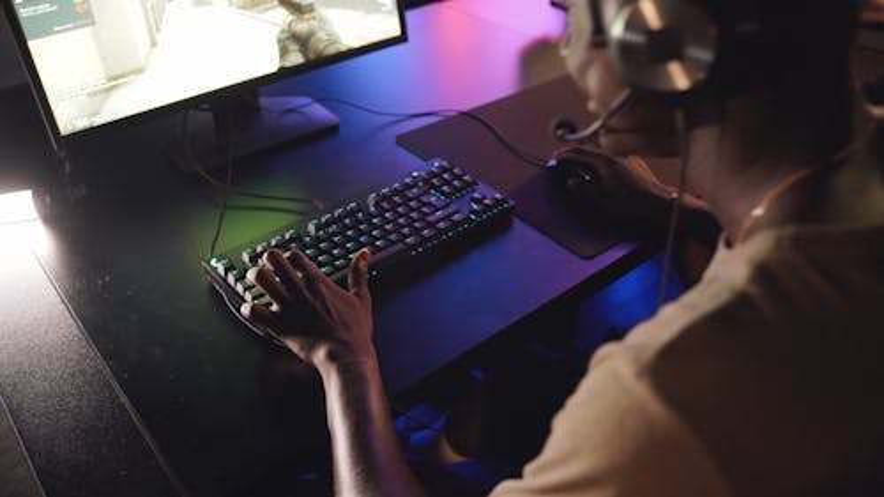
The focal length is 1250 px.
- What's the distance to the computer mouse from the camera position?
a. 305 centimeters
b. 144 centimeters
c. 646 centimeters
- b.
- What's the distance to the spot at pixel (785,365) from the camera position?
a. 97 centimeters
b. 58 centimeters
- a.
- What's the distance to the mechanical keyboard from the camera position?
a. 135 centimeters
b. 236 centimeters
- a.
